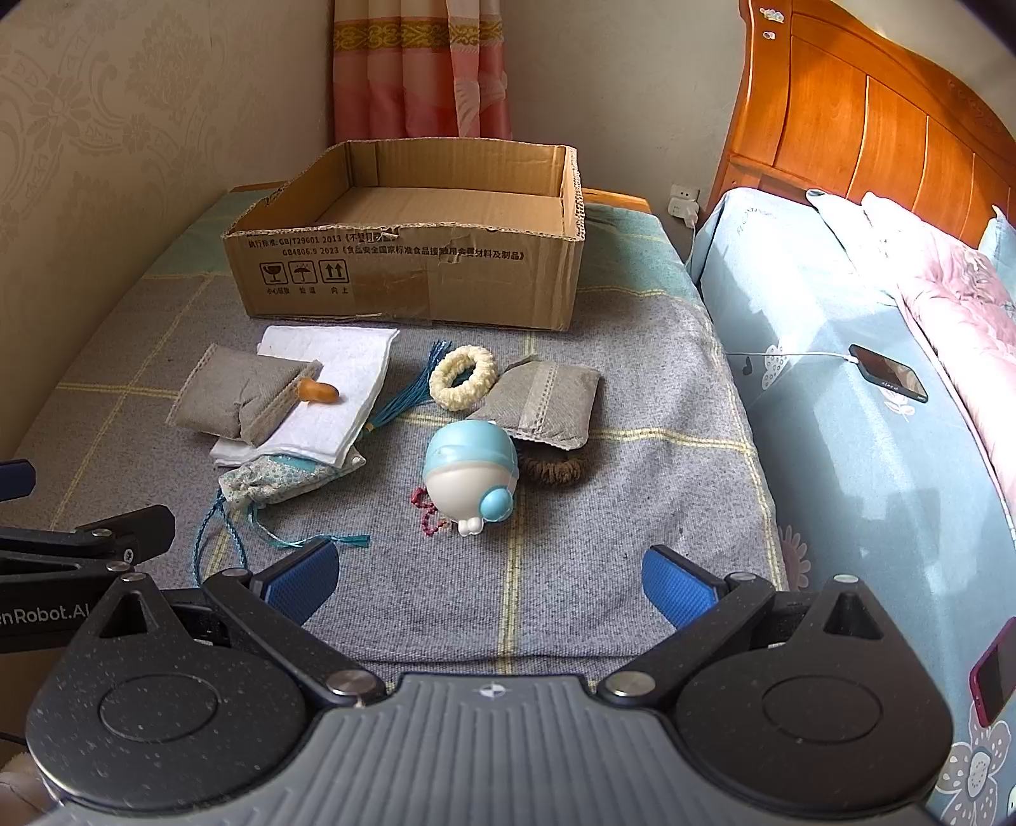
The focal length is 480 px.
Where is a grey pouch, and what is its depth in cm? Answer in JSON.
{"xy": [238, 394], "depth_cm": 24.6}
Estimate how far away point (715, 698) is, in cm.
5.4
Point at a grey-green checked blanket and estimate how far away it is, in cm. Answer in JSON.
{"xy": [545, 592], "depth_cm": 21.1}
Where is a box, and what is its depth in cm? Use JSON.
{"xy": [470, 230], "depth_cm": 26.7}
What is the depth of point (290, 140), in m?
0.645
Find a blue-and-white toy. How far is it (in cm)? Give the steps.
Pixel: (470, 466)
Opposite edges: (448, 424), (496, 521)
Size in pixels = √((496 − 448)² + (521 − 424)²) = 108 px
Physical size ≈ 5.0 cm
Depth = focal length × physical size / size in pixels = 480 × 5.0 / 108 = 22.2 cm
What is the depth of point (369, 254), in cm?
28.4
